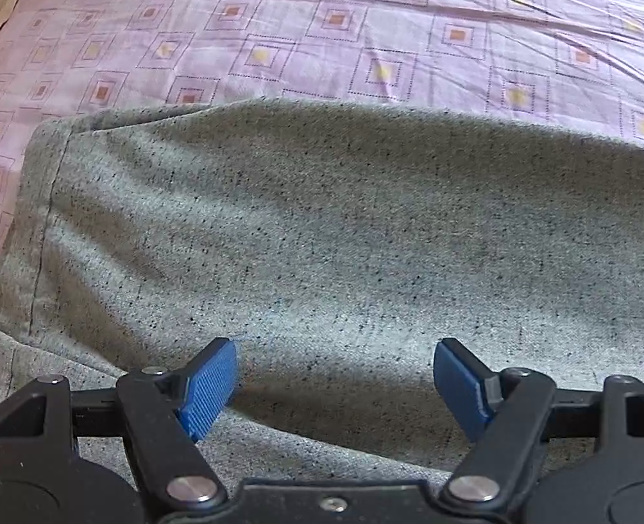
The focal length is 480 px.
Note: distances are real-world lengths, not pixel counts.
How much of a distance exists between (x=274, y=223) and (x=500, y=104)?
0.481 ft

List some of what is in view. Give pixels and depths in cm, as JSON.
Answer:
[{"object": "grey pants", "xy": [394, 235], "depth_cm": 23.4}]

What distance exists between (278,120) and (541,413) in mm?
211

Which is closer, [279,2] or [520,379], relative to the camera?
[520,379]

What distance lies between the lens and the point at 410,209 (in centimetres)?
23.6

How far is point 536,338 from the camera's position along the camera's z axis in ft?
0.693

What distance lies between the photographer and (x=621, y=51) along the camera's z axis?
250 millimetres

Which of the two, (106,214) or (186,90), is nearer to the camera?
(106,214)

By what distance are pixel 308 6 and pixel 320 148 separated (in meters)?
0.136

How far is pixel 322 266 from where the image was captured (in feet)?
0.774

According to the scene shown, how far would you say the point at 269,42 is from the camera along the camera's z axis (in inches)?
11.94

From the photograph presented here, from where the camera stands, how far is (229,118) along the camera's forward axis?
26.1 centimetres

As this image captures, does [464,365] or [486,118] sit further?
[486,118]

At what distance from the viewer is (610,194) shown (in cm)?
21.5

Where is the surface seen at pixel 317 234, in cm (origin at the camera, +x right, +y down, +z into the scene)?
(-0.2, -1.4, 24.0)

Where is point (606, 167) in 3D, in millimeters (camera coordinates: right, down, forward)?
(147, -47, 215)

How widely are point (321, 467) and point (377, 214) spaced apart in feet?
0.406

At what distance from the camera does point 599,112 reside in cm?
24.2
